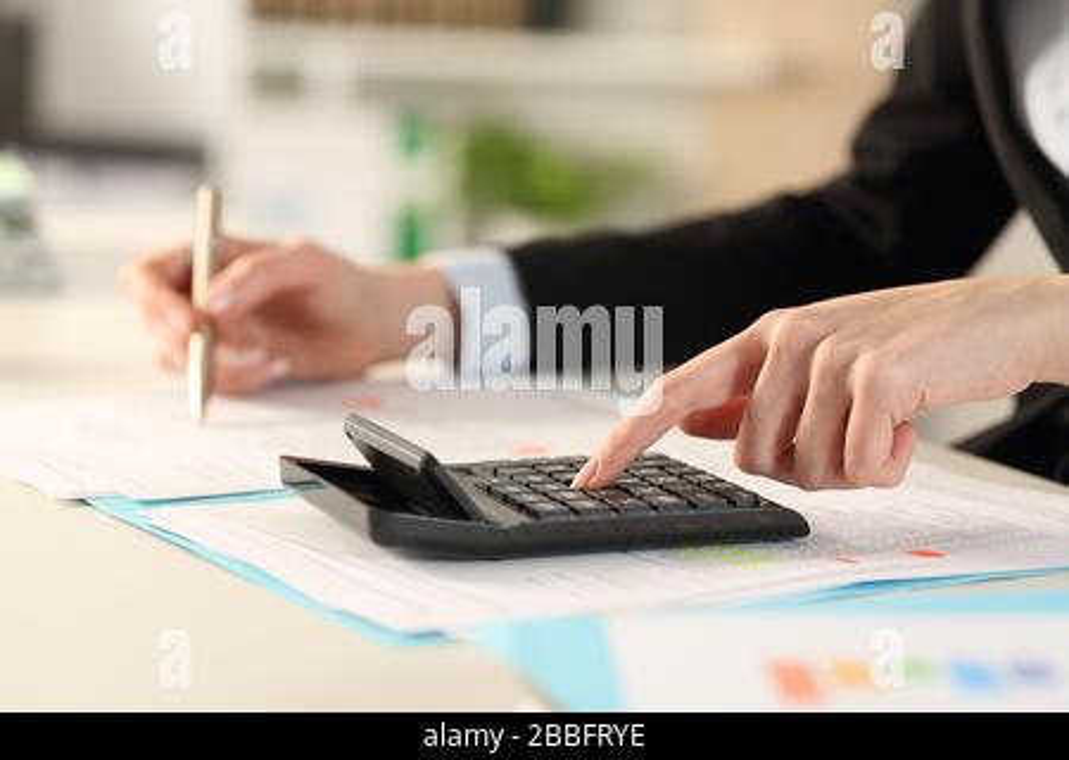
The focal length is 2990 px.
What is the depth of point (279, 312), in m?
1.52
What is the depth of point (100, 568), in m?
1.14
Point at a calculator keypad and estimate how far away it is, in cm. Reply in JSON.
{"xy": [614, 499], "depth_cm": 116.8}
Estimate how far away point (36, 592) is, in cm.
111.0
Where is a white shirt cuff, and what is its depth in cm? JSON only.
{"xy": [481, 298], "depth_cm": 158.7}
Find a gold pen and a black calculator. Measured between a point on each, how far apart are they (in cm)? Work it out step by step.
Gold pen: pixel (203, 300), depth ≈ 147.9 cm
Black calculator: pixel (530, 502), depth ≈ 115.7 cm
Offset in the image plane ≈ 18.4 cm
Depth offset = 147.9 - 115.7 = 32.2 cm
Distance = √(offset in the image plane² + depth offset²) = √(18.4² + 32.2²) = 37.1 cm
